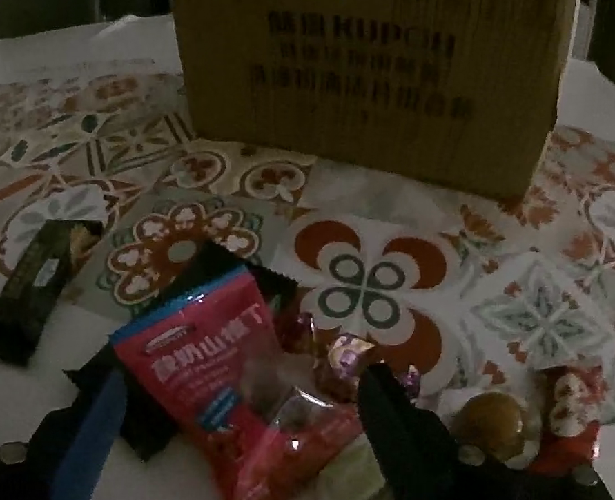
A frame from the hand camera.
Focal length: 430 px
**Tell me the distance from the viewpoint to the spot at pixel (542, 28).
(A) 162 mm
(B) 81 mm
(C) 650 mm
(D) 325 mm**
A

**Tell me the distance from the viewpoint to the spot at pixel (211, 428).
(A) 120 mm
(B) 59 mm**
A

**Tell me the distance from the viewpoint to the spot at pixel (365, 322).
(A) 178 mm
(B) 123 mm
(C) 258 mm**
A

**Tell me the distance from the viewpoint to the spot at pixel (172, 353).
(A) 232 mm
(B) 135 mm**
B

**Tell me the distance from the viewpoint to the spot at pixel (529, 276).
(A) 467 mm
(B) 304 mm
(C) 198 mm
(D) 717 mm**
C

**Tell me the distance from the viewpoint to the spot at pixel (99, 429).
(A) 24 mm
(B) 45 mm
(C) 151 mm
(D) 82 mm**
D

